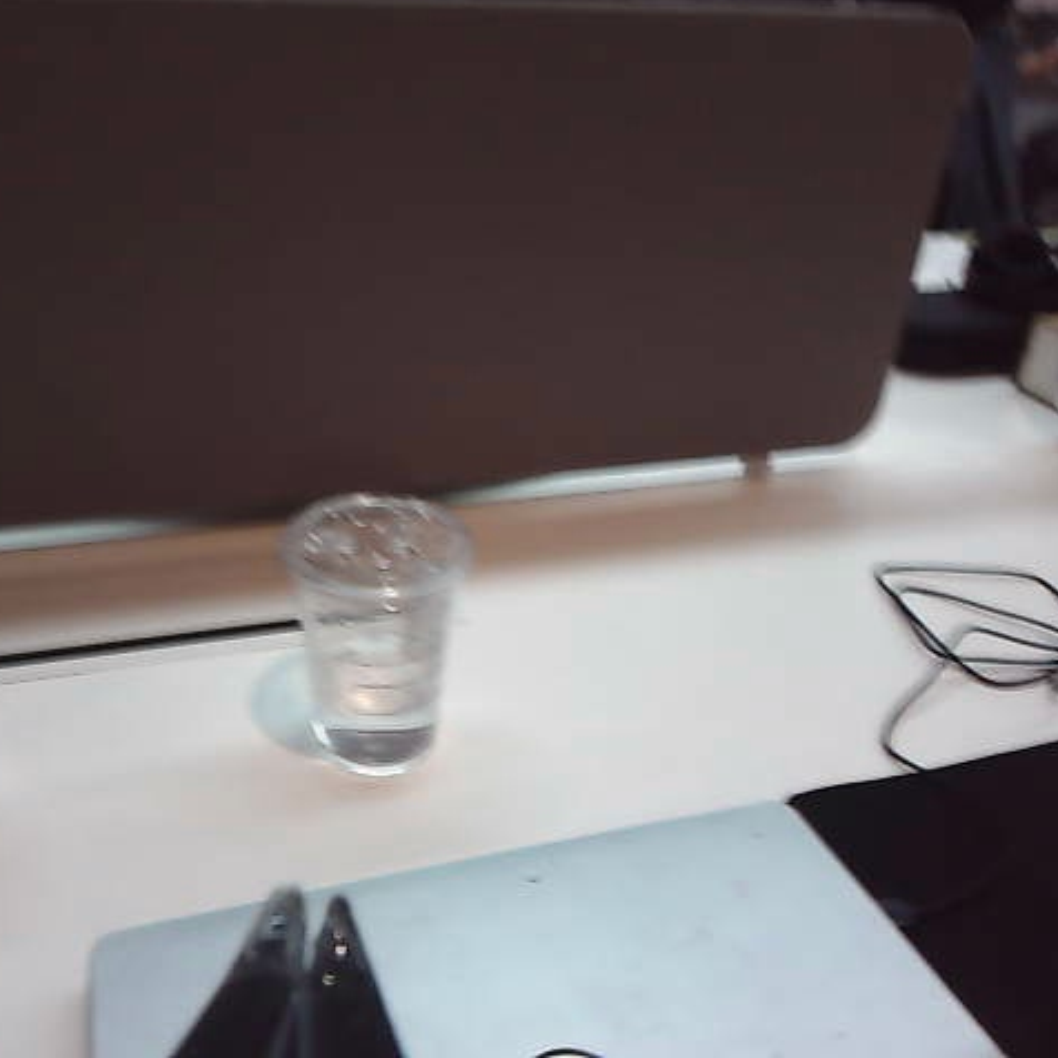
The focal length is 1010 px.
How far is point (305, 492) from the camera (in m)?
0.744
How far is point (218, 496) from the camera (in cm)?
72.8
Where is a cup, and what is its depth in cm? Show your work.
Pixel: (376, 563)
Opposite edges: (376, 494), (376, 774)
Apparent size = 774 - 494 = 280 px
Physical size ≈ 14.6 cm
Depth = focal length * physical size / apparent size = 1010 * 14.6 / 280 = 52.7 cm
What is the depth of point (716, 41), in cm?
65.6
